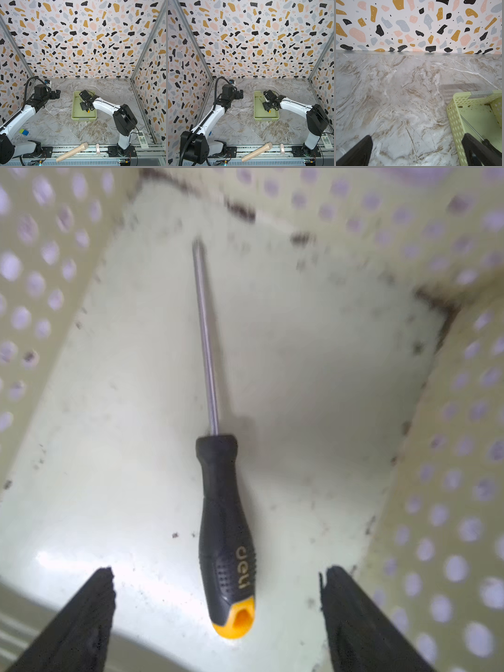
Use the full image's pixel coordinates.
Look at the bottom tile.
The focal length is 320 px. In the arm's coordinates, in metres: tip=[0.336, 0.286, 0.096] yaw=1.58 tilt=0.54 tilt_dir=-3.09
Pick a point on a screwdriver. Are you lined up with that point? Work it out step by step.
Screwdriver: at (221, 515)
Where the gripper would land: (218, 530)
Offset right in the picture ~ 0.001 m
Offset up in the picture ~ 0.006 m
Picture right, in the arm's axes = (cos(yaw), sin(yaw)) = (cos(1.58), sin(1.58)) = (-0.009, 1.000)
Picture up, in the arm's axes = (-sin(yaw), cos(yaw)) = (-1.000, -0.009)
Move = offset right * picture right + offset up * picture up = 0.001 * (-0.009, 1.000) + 0.006 * (-1.000, -0.009) = (-0.006, 0.001) m
New position = tip + move = (0.336, 0.286) + (-0.006, 0.001) = (0.330, 0.287) m
Length of the move = sqrt((-0.006)**2 + 0.001**2) = 0.006 m
Lined up (within 0.02 m)? 0.006 < 0.02, so yes
